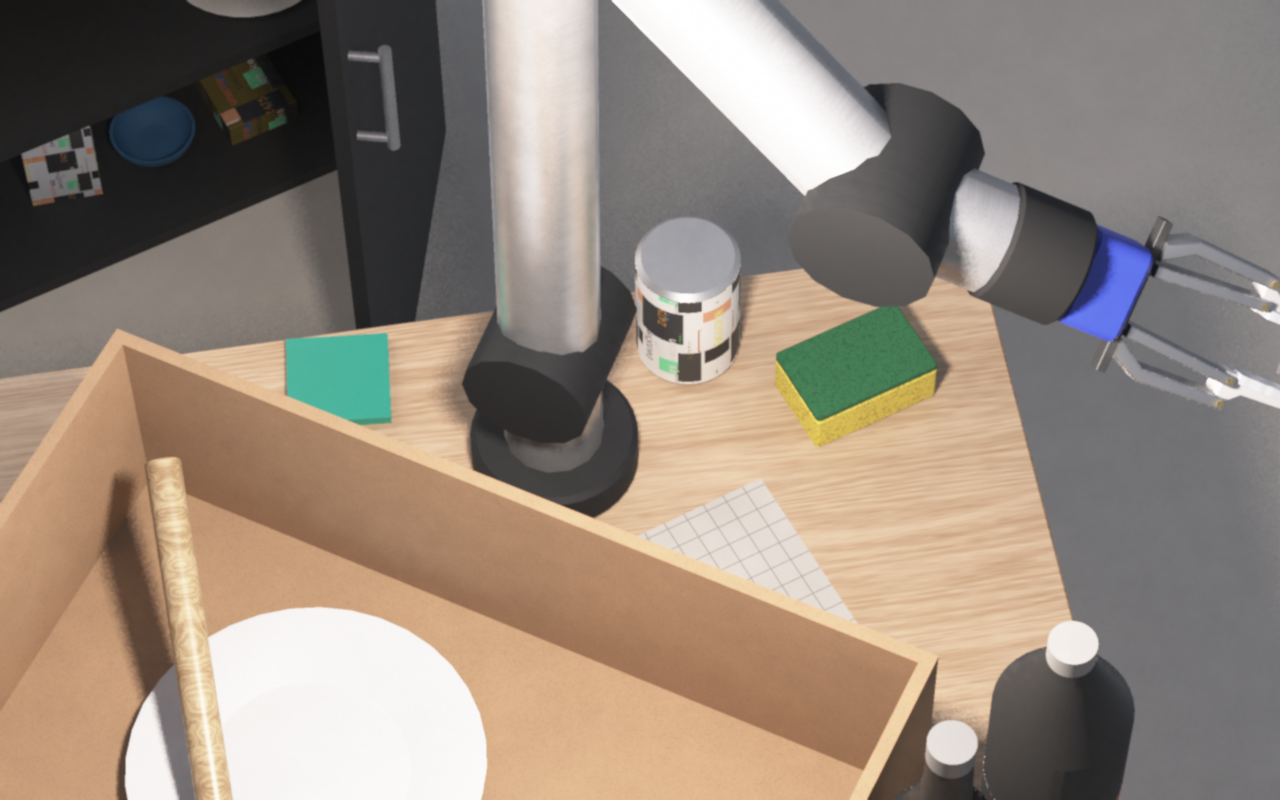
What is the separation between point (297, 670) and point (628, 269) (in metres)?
1.223

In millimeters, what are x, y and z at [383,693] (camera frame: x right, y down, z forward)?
(-174, 199, 2752)

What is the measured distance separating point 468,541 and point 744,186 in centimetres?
131.5

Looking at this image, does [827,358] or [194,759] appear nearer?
[194,759]

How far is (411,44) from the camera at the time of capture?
3696 millimetres

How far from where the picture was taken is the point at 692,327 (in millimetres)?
2839

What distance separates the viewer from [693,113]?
4030 mm

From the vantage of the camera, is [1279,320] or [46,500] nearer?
[1279,320]

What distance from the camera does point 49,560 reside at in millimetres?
2738

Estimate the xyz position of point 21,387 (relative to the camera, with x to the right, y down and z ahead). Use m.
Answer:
(-0.444, -0.009, 2.907)

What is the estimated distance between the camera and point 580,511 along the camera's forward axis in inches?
111.11

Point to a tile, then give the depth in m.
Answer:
[342,376], 2.900 m

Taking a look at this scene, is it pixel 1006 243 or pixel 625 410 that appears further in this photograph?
pixel 625 410

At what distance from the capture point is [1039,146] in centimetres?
400.3

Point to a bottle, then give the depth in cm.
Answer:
[1059,723], 244.6 cm

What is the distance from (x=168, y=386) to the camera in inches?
107.75

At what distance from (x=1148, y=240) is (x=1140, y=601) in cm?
132.1

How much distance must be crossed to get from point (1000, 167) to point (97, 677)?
148.0 cm

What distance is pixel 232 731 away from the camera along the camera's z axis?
2740 mm
